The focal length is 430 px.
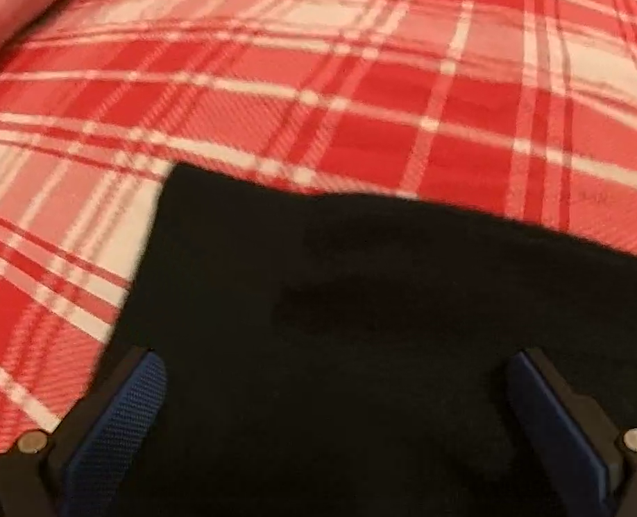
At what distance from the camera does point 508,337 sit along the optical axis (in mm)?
105

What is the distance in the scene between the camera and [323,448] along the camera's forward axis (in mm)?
99

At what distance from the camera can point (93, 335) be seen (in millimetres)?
128

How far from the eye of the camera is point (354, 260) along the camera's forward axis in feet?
0.391

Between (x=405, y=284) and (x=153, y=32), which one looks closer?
(x=405, y=284)

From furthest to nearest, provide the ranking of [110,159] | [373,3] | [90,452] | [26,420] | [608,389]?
[373,3]
[110,159]
[26,420]
[608,389]
[90,452]

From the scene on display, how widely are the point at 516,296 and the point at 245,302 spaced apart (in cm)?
7.6

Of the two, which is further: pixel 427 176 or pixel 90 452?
pixel 427 176

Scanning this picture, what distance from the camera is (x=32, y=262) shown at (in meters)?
0.146

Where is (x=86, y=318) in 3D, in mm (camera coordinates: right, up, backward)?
(-81, -22, -131)

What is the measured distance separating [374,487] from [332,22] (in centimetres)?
20.6

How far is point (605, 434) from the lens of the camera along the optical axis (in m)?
0.066

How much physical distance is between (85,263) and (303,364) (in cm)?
9.3

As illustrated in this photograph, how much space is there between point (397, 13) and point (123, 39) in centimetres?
16.7

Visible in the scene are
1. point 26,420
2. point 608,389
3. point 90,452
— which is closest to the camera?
point 90,452

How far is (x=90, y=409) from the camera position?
0.081 metres

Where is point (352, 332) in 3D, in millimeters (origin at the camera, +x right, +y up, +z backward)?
(9, -20, -111)

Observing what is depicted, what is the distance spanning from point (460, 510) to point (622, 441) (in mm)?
44

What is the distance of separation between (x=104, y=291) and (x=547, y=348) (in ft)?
0.464

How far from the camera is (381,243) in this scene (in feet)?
0.395

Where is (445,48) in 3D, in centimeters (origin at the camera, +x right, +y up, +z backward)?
(5.9, 9.8, -17.6)

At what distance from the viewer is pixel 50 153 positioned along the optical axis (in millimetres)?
176

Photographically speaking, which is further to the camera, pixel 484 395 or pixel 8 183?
pixel 8 183
